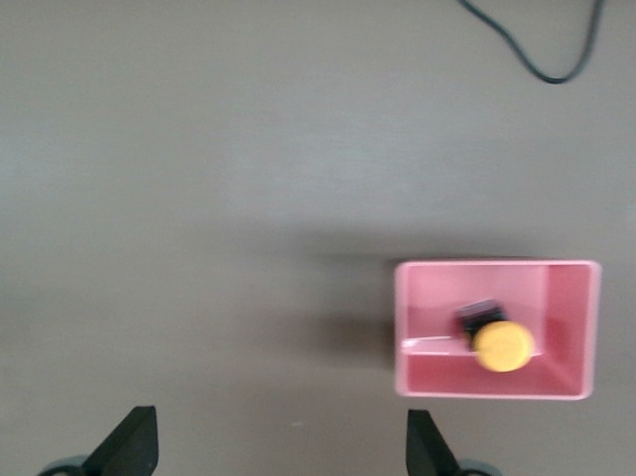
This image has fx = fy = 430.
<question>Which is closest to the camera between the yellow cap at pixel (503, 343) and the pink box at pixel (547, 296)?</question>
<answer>The yellow cap</answer>
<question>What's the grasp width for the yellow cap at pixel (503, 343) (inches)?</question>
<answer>About 1.6 inches</answer>
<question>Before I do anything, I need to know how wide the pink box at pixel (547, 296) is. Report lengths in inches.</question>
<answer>About 6.0 inches</answer>
